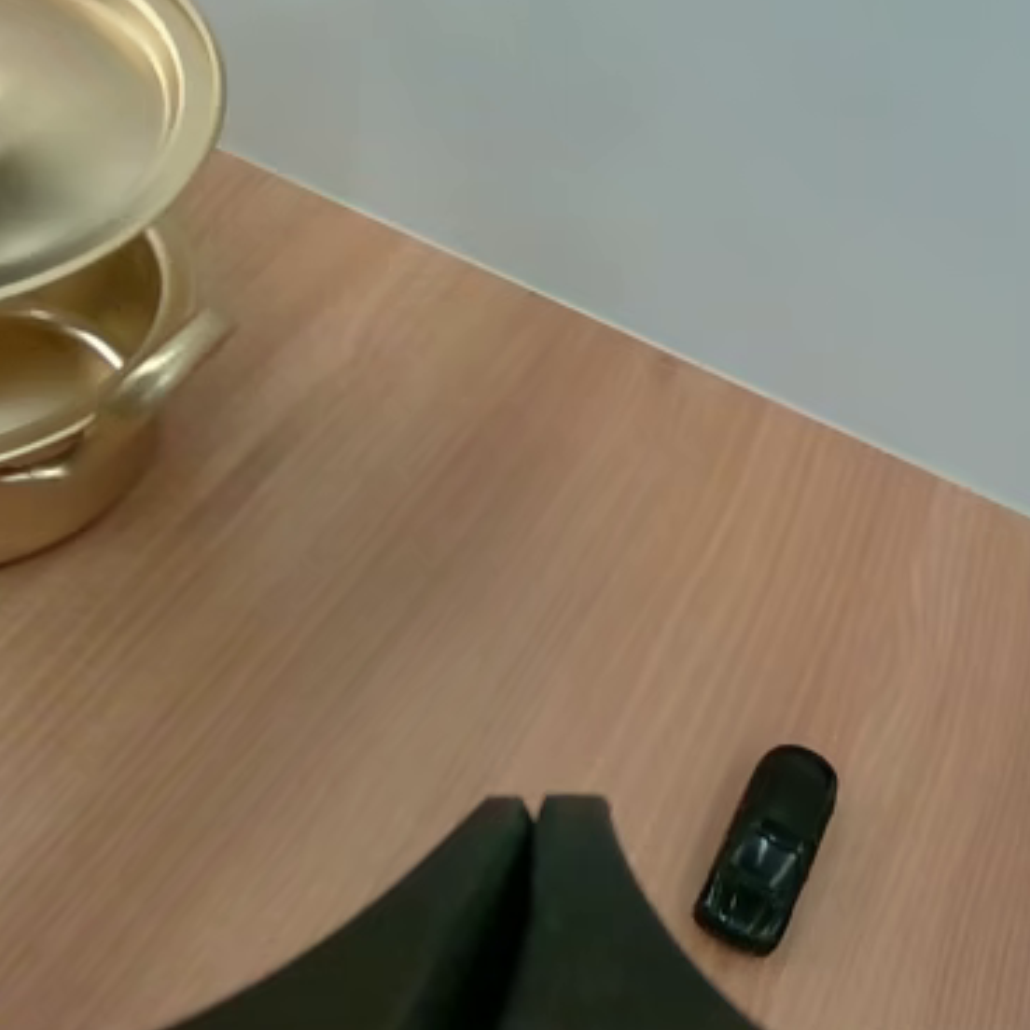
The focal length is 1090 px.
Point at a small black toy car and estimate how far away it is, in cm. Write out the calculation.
Pixel: (765, 852)
Edge pixels: (730, 940), (811, 753)
Apparent span = √((811 − 730)² + (940 − 753)²) = 204 px
Physical span ≈ 6.4 cm
Distance from the camera = focal length × physical span / apparent span = 1090 × 6.4 / 204 = 34.2 cm
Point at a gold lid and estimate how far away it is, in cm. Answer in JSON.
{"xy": [76, 118], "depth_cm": 30.4}
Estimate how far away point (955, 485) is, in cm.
47.3
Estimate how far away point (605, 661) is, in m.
0.376
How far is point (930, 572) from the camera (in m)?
0.437
